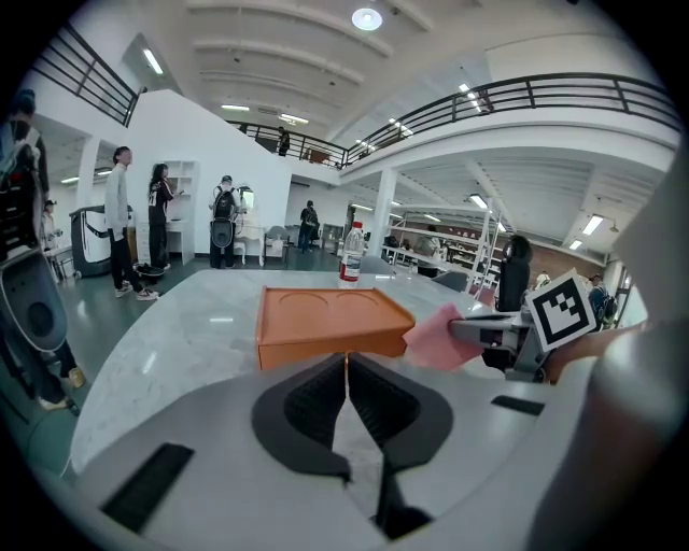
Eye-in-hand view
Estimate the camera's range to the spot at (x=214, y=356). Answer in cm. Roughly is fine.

Roughly 19 centimetres

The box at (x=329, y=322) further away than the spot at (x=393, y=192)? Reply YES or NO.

NO

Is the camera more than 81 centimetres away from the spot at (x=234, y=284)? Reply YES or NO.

NO

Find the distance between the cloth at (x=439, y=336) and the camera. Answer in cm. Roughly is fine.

Roughly 24 centimetres

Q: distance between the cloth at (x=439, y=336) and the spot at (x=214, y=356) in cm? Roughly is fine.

Roughly 36 centimetres

